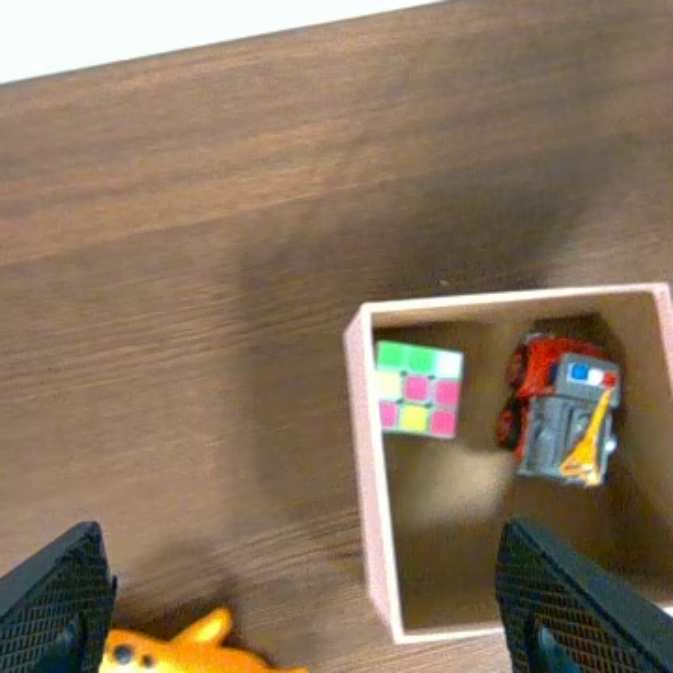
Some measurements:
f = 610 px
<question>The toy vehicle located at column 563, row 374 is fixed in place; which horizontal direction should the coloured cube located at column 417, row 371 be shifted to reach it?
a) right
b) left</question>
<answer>a</answer>
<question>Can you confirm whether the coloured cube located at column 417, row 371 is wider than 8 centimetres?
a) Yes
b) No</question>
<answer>b</answer>
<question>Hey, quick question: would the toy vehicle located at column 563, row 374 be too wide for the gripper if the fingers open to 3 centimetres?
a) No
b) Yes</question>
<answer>b</answer>
